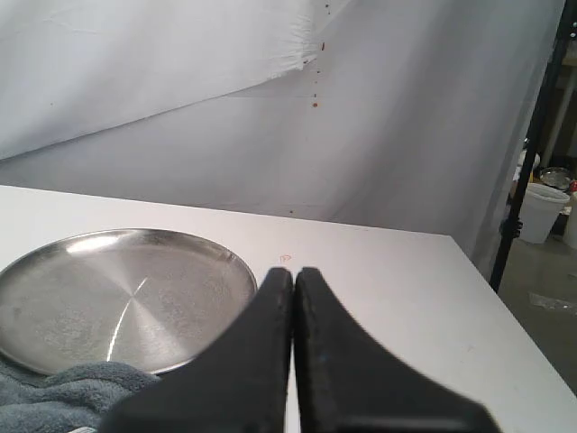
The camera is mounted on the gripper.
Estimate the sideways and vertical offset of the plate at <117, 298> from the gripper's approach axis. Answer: 176 mm left; 188 mm down
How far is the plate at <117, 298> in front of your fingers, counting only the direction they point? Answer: 305 mm
